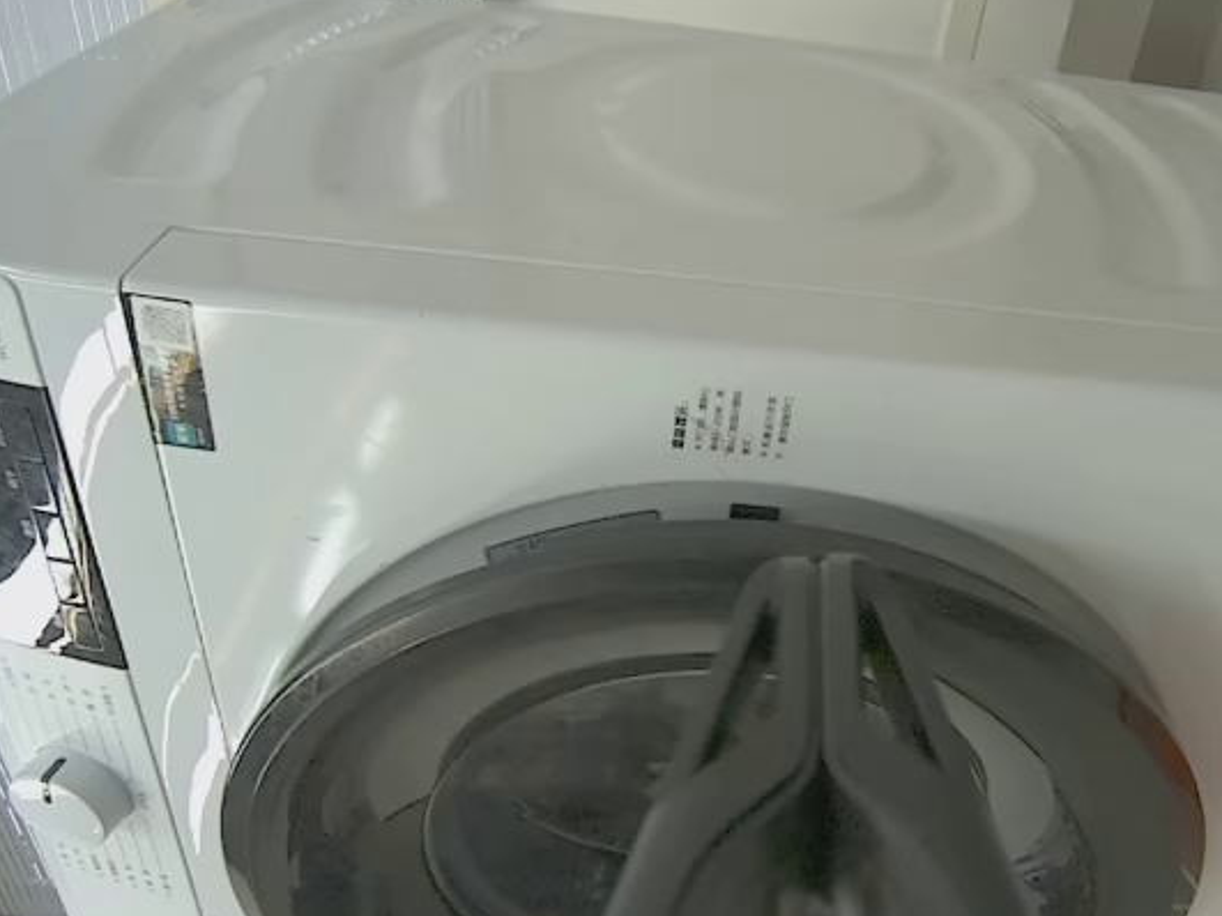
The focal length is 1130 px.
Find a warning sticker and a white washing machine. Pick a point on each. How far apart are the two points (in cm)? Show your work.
Warning sticker: at (166, 348), depth ≈ 43.8 cm
White washing machine: at (410, 321), depth ≈ 43.3 cm
Offset across the image ≈ 9.7 cm
Depth offset = 43.8 − 43.3 = 0.5 cm
Total distance = √(offset across the image² + depth offset²) = √(9.7² + 0.5²) = 9.7 cm
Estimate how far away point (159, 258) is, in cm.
44.3
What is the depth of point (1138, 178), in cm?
64.6
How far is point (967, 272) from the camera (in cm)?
50.7
